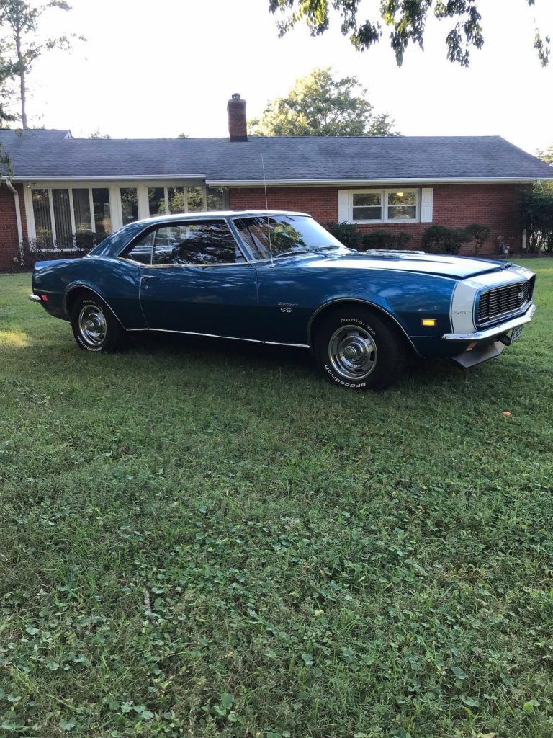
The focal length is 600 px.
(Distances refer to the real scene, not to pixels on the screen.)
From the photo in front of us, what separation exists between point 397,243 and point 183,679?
1849 cm

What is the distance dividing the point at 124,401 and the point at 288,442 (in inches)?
65.2

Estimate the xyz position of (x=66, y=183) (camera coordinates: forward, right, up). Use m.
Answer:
(19.58, -6.84, 6.05)

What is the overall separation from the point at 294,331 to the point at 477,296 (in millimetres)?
1569

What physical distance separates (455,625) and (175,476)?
73.9 inches

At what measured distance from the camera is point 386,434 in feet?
14.1

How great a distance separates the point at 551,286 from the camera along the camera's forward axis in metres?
11.6

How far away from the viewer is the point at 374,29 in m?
8.20

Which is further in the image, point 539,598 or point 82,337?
point 82,337

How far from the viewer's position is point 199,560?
9.34 feet

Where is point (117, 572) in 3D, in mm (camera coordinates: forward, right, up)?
(2773, -737, -940)

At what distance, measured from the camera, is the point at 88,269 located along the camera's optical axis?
6.50 m

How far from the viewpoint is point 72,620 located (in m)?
2.46

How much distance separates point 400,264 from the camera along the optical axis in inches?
200

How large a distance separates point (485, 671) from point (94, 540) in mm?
1890

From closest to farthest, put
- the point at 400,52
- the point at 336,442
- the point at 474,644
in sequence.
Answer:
the point at 474,644 → the point at 336,442 → the point at 400,52

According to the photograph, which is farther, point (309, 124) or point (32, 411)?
point (309, 124)

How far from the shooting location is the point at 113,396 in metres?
5.24

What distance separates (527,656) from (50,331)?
24.4 feet

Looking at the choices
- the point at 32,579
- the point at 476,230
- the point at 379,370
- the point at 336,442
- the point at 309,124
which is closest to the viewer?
the point at 32,579

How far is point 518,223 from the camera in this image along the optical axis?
20.8 m

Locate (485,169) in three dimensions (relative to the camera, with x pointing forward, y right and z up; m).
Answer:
(20.00, 6.97, 6.63)
